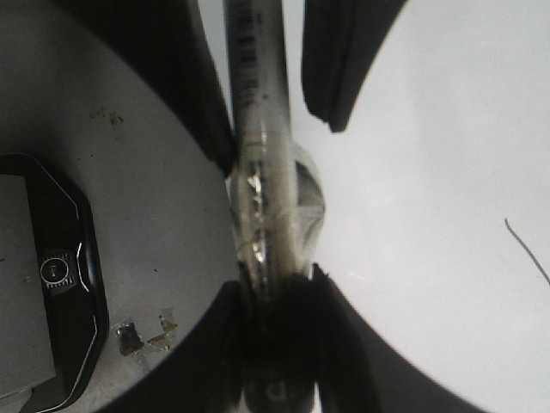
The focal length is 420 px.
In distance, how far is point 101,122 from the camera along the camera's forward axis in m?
1.033

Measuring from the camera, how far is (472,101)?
28.6cm

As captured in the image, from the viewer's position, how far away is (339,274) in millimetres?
352

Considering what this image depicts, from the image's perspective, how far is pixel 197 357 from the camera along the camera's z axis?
0.077 meters

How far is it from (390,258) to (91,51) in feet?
3.273

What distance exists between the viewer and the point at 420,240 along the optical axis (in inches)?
12.16

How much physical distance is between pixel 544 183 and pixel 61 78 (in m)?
1.053

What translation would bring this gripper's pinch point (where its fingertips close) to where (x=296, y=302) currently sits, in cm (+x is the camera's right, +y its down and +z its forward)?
(0.3, -0.8, -2.1)

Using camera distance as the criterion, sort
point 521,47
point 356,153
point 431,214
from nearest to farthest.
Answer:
1. point 521,47
2. point 431,214
3. point 356,153

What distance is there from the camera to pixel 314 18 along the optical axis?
0.259 ft

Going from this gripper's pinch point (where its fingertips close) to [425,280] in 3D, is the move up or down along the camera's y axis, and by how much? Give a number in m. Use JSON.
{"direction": "down", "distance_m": 0.028}

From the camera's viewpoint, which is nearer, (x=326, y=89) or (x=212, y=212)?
(x=326, y=89)

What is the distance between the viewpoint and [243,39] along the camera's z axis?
0.091 meters

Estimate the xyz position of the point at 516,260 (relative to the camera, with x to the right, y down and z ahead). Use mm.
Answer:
(156, 41, 273)

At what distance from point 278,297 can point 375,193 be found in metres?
0.248

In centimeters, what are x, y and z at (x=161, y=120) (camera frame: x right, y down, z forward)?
(-28.2, -19.1, 107.3)

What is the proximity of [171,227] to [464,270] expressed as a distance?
0.834m

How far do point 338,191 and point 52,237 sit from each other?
0.713 m

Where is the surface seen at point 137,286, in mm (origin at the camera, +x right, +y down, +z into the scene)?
(-314, 211, 994)

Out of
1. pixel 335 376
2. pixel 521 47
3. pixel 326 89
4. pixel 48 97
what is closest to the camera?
pixel 335 376

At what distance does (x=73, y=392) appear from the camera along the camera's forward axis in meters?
0.838

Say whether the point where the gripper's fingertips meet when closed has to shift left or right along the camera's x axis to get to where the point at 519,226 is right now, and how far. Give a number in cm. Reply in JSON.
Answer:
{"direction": "right", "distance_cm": 15.4}

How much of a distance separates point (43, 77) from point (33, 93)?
4.6 centimetres

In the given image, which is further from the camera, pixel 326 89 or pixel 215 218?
pixel 215 218

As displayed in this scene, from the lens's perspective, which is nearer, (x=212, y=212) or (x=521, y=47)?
(x=521, y=47)

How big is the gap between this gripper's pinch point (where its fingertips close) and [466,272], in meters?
0.218

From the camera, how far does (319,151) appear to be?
1.188ft
